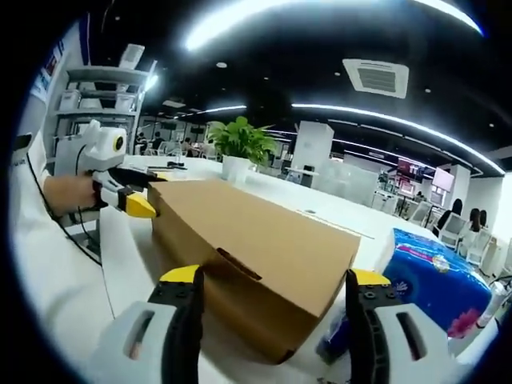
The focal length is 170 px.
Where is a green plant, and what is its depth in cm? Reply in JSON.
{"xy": [237, 139], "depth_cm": 76.1}
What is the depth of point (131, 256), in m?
0.170
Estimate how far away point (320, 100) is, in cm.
339.4
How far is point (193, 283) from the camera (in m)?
0.080
